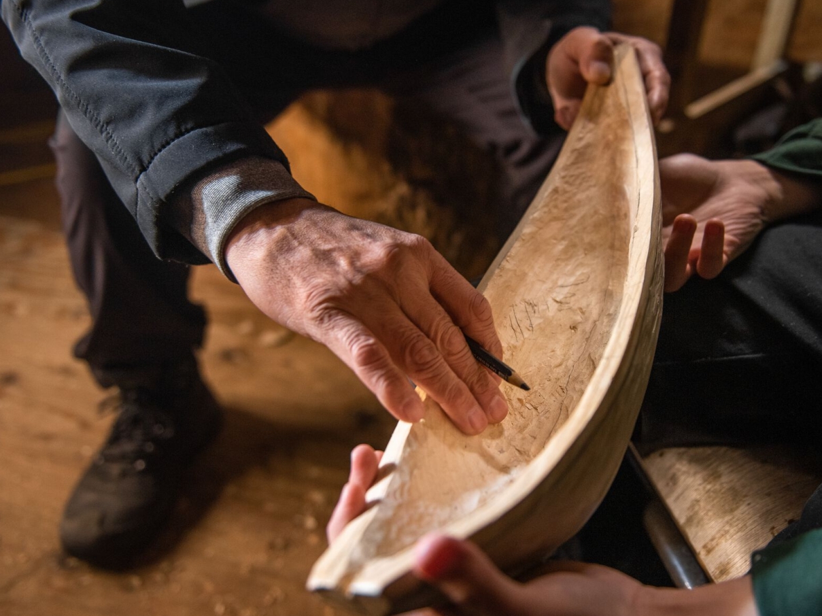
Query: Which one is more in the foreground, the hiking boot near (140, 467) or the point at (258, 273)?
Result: The point at (258, 273)
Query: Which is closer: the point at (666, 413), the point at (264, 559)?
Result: The point at (666, 413)
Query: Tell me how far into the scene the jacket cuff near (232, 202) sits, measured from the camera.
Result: 55.8 cm
